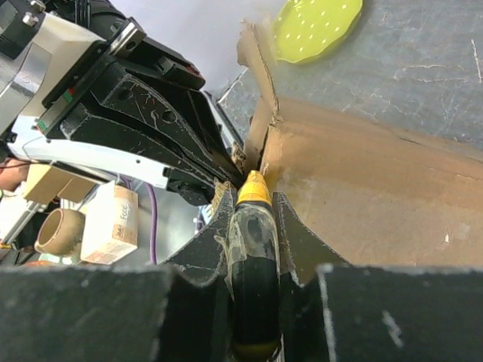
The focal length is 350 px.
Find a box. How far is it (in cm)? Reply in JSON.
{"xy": [112, 218], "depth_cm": 68.9}
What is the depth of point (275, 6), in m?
0.75
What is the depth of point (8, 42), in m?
0.14
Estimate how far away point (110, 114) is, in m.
0.20
